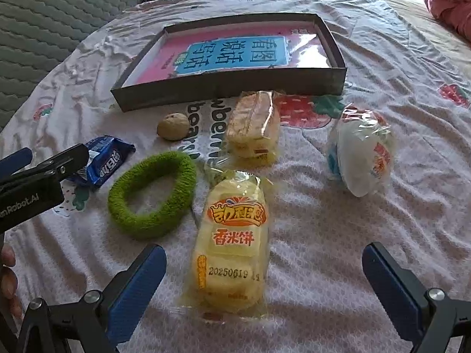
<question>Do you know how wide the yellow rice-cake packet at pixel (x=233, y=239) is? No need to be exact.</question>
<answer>41 mm</answer>
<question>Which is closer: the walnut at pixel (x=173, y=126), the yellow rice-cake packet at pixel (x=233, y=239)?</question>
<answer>the yellow rice-cake packet</answer>
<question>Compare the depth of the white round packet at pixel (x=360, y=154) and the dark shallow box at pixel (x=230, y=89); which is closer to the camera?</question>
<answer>the white round packet</answer>
